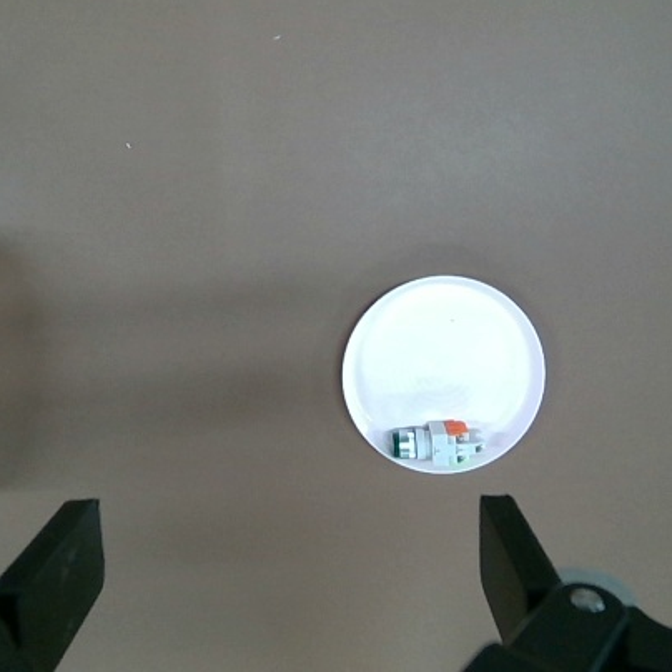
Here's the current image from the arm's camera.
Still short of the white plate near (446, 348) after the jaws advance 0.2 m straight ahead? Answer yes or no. Yes
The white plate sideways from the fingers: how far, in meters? Right by 0.120 m
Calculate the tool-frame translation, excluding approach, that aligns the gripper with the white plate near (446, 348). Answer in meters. Right by 0.120 m; down by 0.058 m
